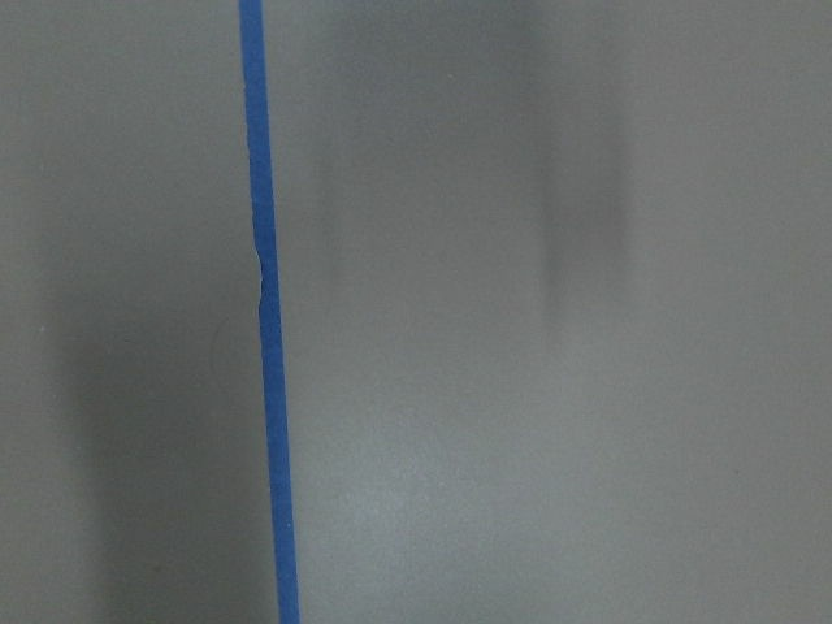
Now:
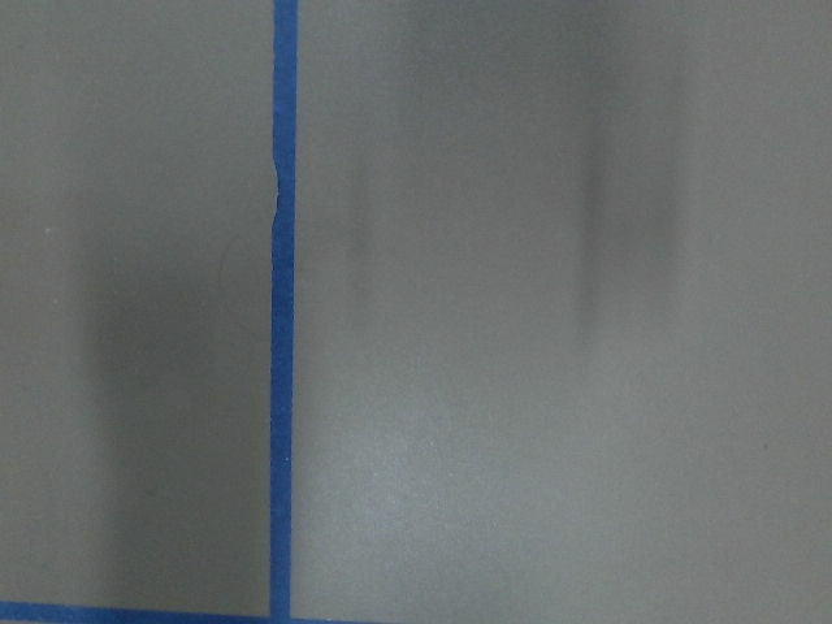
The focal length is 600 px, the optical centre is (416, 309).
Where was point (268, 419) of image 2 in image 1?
[268, 489]
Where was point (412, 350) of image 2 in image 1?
[400, 412]
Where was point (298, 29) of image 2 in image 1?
[269, 125]
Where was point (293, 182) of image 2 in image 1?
[275, 266]
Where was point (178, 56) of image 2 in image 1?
[157, 158]
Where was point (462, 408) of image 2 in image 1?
[450, 462]
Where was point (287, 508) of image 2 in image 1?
[293, 572]
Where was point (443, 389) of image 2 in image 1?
[432, 446]
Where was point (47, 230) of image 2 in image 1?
[41, 329]
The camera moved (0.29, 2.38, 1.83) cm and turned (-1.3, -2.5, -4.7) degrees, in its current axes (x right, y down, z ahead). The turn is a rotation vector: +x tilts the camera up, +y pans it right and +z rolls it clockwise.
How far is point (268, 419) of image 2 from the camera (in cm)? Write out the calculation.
In image 1: (268, 489)
Lens distortion: small
Corrected for the turn = (268, 489) rotated by (1.3, 2.5, 4.7) degrees = (283, 461)
Shift in y = 461 - 419 = 42 px
Pixels from centre = 461 - 309 = 152 px
Depth = (focal length × move down - pixels from centre × move ahead) / shift = (600 × 2.38 - 152 × 1.83) / 42 = (1428 - 278.16) / 42 = 1149.84 / 42 = 27.4 cm
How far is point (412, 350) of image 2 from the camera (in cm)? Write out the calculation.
In image 1: (400, 412)
Lens distortion: small
Corrected for the turn = (400, 412) rotated by (1.3, 2.5, 4.7) degrees = (418, 397)
Shift in y = 397 - 350 = 47 px
Pixels from centre = 397 - 309 = 88 px
Depth = (focal length × move down - pixels from centre × move ahead) / shift = (600 × 2.38 - 88 × 1.83) / 47 = (1428 - 161.04) / 47 = 1266.96 / 47 = 27.0 cm
